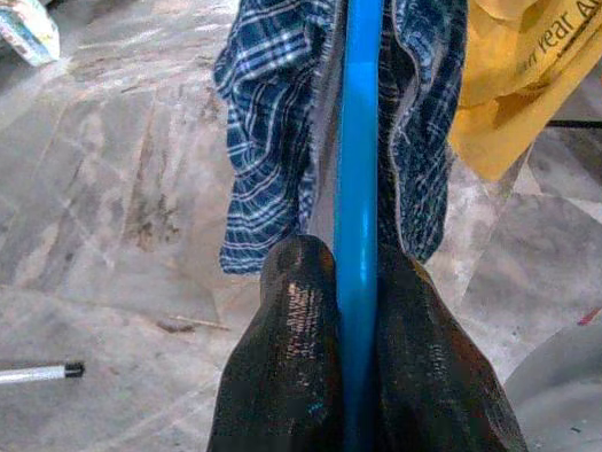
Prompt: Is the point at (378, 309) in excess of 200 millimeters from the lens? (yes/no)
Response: No

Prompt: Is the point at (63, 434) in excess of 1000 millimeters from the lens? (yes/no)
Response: No

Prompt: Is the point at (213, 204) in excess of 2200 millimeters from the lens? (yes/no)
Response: No

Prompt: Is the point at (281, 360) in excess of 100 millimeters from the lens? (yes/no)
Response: No

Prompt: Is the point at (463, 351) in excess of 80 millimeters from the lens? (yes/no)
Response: No

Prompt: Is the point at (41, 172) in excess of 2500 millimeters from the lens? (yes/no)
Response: No

